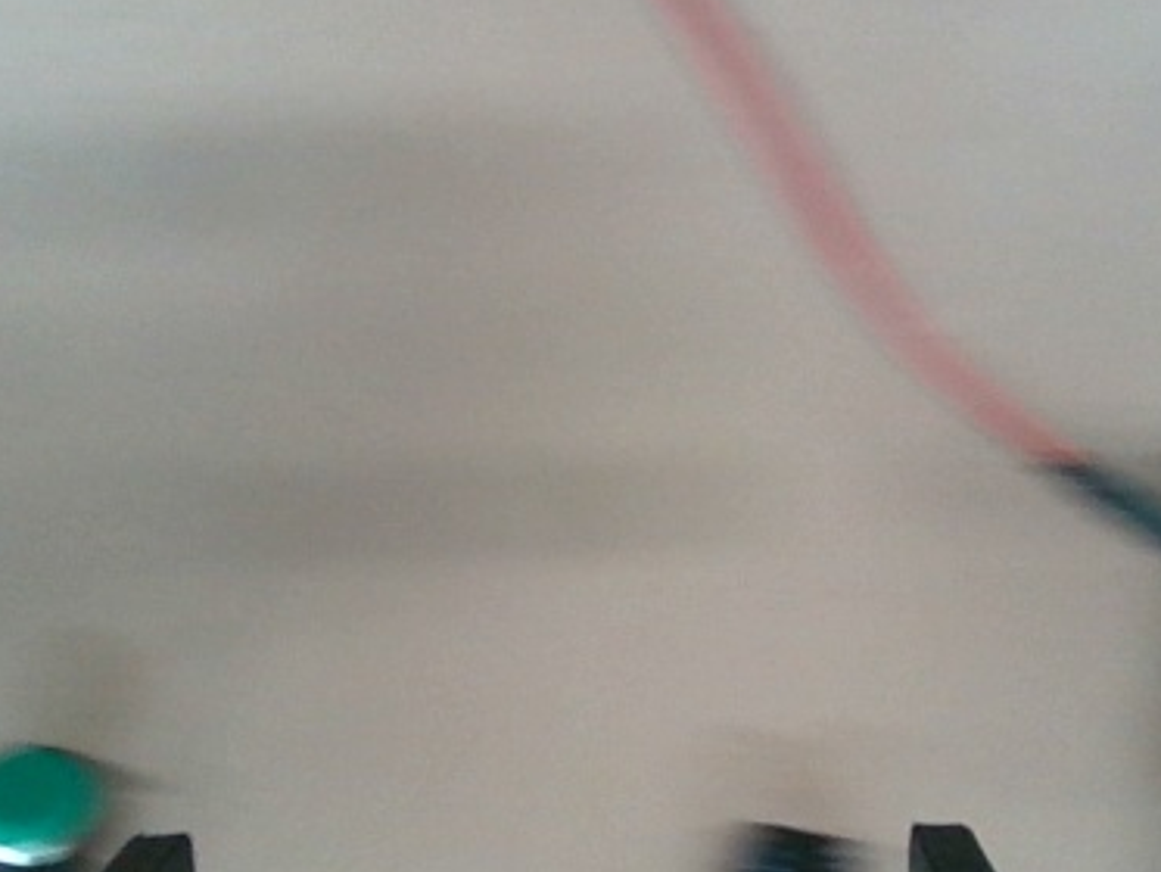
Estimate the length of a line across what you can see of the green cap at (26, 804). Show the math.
Actual span ≈ 3.7 cm
Opposite edges: (26, 745), (26, 864)
Span in pixels = 864 - 745 = 119 px
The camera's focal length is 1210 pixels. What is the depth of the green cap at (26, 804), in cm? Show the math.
Depth = focal length × actual span / span in pixels = 1210 × 3.7 / 119 = 37.6 cm
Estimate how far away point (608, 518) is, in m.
0.351
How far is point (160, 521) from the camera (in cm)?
36.1
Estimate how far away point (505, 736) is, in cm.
37.7
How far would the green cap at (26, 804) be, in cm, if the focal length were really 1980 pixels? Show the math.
Depth = focal length × actual span / span in pixels = 1980 × 3.7 / 119 = 61.6 cm
